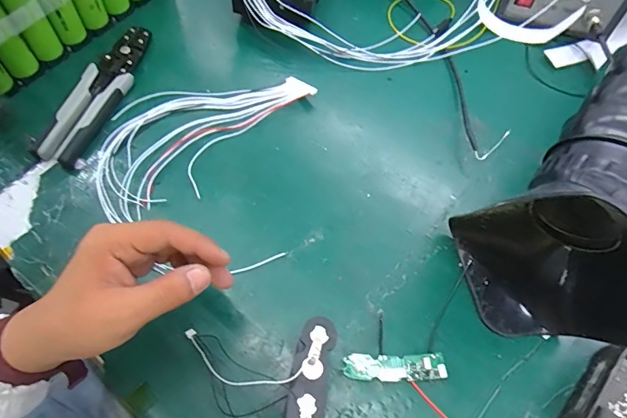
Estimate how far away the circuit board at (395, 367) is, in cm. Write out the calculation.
Edges: (341, 368), (446, 368)
Physical size ≈ 8.5 cm
Size in pixels = 446 - 341 = 105 px
Focal length ≈ 420 px
Depth = focal length × physical size / size in pixels = 420 × 8.5 / 105 = 34.0 cm
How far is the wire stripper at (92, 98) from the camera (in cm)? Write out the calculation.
Edges: (144, 28), (48, 160)
Physical size ≈ 18.2 cm
Size in pixels = √((144 - 48)² + (160 - 28)²) = 163 px
Depth = focal length × physical size / size in pixels = 420 × 18.2 / 163 = 46.9 cm
